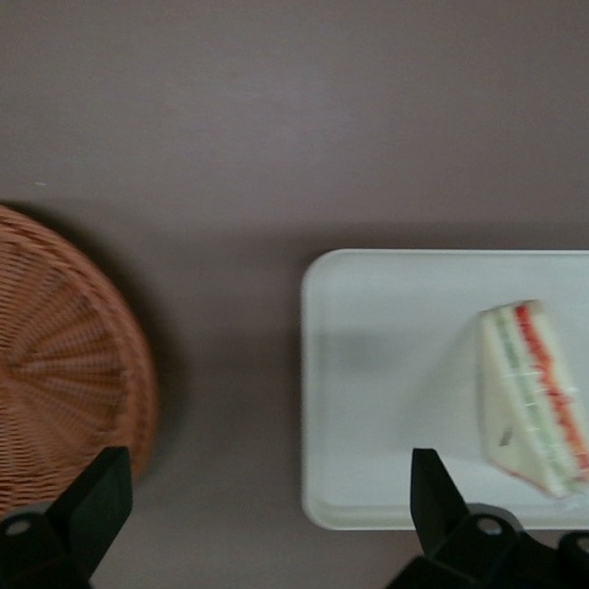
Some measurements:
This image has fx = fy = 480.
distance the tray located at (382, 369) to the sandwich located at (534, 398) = 12.1 centimeters.
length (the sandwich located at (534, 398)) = 14.8 centimeters.
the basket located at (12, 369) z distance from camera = 40.0 centimeters.
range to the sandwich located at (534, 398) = 35.4 centimeters.
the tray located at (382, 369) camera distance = 41.2 centimeters.
